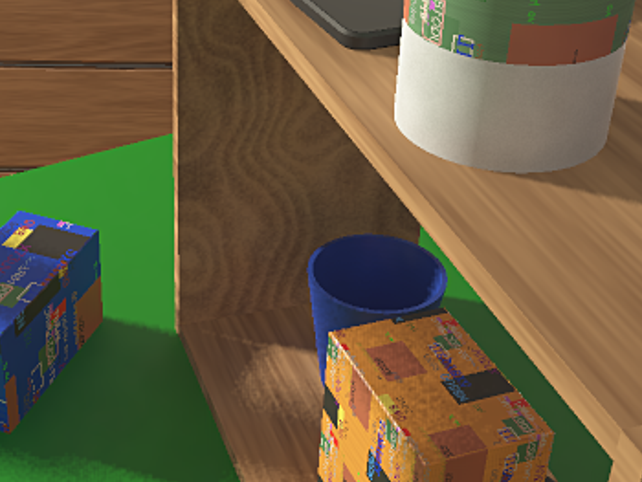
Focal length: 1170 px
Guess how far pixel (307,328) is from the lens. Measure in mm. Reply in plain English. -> Pixel (307,328) sits about 805 mm away.
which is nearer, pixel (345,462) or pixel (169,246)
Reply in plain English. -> Pixel (345,462), by the look of it.
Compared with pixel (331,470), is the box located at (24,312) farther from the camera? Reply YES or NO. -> YES
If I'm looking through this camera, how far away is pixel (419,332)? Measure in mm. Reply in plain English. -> Around 565 mm.
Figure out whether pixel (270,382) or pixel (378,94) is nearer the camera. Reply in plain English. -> Pixel (378,94) is in front.
